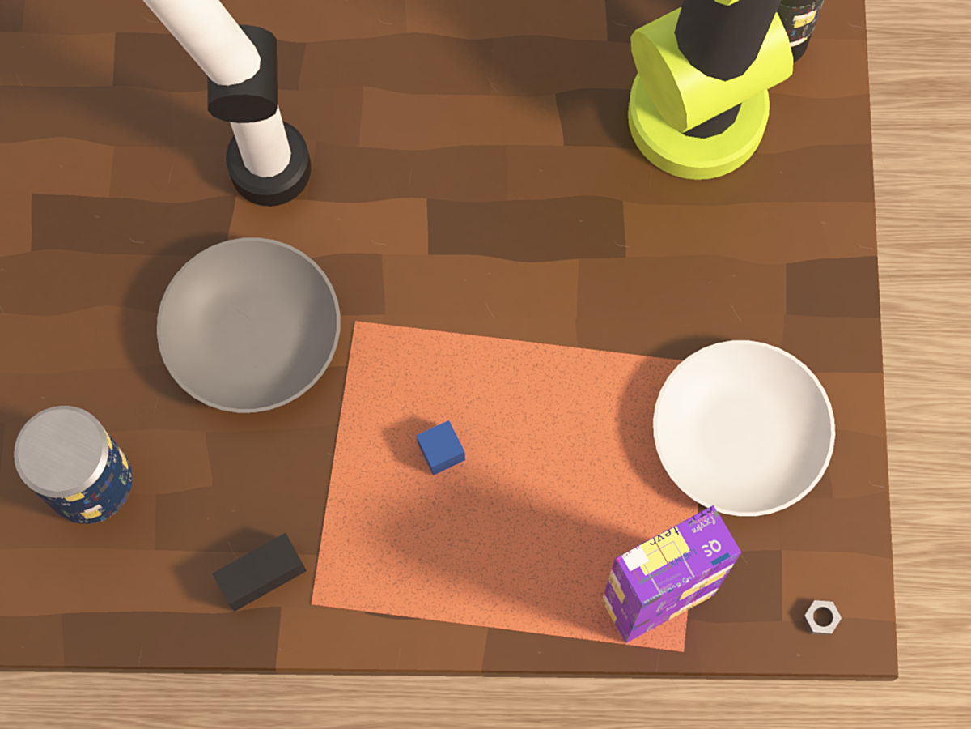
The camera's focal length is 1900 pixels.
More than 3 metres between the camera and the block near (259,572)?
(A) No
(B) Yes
(A)
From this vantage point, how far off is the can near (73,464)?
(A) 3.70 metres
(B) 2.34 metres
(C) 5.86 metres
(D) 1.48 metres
(D)
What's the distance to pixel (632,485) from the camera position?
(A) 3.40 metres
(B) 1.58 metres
(B)
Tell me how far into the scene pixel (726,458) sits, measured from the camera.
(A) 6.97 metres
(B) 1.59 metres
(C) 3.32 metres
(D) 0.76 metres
(B)
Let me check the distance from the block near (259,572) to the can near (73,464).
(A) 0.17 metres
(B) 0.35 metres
(A)
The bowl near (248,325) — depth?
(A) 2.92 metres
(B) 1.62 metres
(B)
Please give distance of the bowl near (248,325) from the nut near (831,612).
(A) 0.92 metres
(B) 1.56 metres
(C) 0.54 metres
(C)
